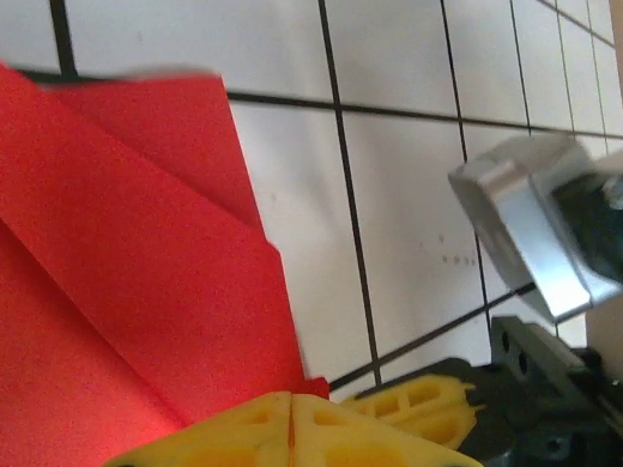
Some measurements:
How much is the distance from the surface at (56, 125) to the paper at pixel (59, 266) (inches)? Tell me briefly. Going straight from the surface at (56, 125) to the paper at pixel (59, 266) covers 1.3 in.
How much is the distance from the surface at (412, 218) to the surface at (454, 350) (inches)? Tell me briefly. Going straight from the surface at (412, 218) to the surface at (454, 350) covers 2.7 in.
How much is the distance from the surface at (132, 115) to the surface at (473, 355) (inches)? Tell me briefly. Going straight from the surface at (132, 115) to the surface at (473, 355) covers 7.8 in.
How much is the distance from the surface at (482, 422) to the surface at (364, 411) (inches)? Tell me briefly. Going straight from the surface at (482, 422) to the surface at (364, 411) covers 1.5 in.
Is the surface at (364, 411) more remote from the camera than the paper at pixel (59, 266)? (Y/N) Y
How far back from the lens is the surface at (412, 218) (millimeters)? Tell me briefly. The z-distance from the camera to the surface at (412, 218) is 213 mm.
